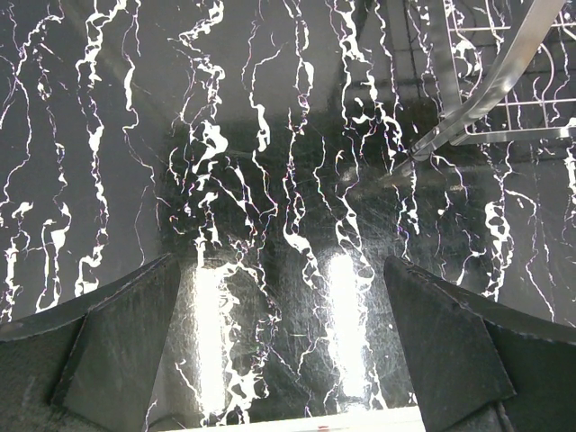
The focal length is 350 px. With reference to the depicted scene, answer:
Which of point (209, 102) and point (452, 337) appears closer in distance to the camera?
point (452, 337)

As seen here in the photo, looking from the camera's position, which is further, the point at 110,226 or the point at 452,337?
the point at 110,226

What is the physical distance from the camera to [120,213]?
361 millimetres

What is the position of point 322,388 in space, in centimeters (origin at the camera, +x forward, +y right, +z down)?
(35.0, 3.3, 16.9)

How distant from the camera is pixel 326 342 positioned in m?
0.35

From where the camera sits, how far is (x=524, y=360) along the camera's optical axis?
0.212 ft

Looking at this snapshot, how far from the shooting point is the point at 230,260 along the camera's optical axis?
361mm

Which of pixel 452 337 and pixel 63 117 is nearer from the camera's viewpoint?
pixel 452 337

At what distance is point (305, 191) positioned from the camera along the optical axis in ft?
1.22

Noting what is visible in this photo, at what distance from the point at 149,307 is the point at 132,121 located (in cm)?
31.5

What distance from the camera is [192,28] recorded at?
0.39 metres

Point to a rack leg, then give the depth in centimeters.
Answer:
(486, 90), 24.4 centimeters

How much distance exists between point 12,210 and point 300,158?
30.2cm

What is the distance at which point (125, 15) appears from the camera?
388 mm

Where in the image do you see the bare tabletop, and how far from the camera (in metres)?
[277, 265], 0.362 metres

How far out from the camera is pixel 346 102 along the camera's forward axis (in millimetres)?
387

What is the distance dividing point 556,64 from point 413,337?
0.45 meters

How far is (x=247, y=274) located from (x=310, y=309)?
7.3 cm

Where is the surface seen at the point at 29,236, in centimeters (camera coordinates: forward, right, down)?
(35.4, -26.5, 1.7)
